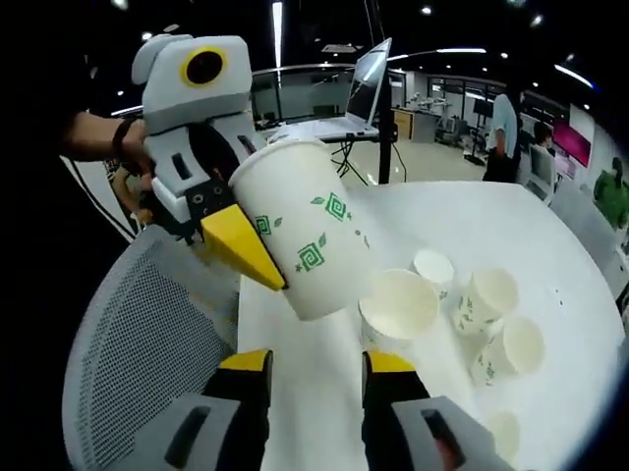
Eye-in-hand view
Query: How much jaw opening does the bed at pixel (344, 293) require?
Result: I can't tell, because I don't see any bed.
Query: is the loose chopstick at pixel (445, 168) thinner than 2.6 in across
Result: I can't tell, because I don't see any loose chopstick.
